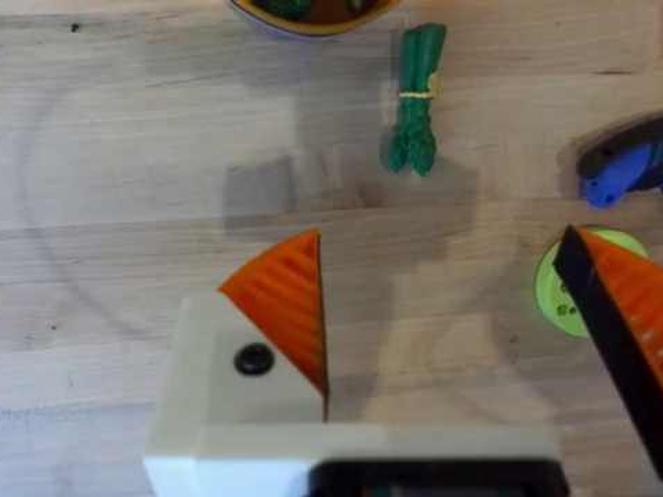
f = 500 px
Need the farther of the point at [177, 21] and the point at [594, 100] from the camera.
I'd go with the point at [594, 100].

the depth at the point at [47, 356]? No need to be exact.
It's about 36 cm away.

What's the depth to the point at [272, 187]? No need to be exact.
Roughly 36 cm.

